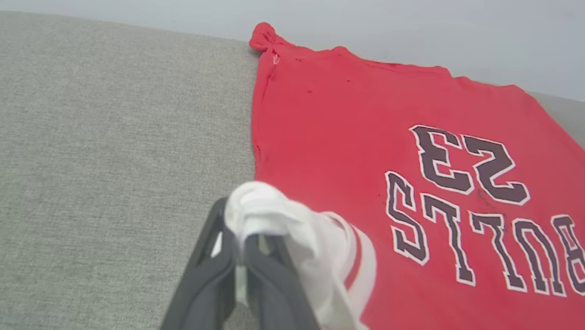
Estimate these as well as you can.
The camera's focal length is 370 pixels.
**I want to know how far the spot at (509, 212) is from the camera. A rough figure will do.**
about 0.29 metres

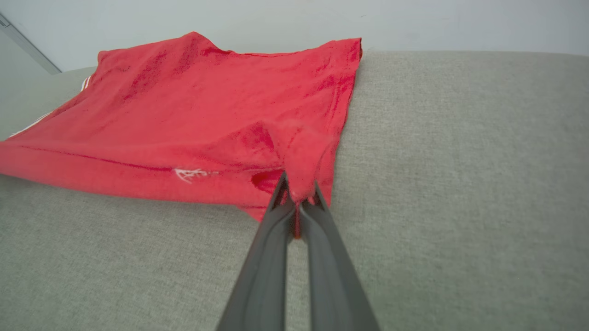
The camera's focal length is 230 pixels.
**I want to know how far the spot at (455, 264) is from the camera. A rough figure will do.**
about 0.13 metres

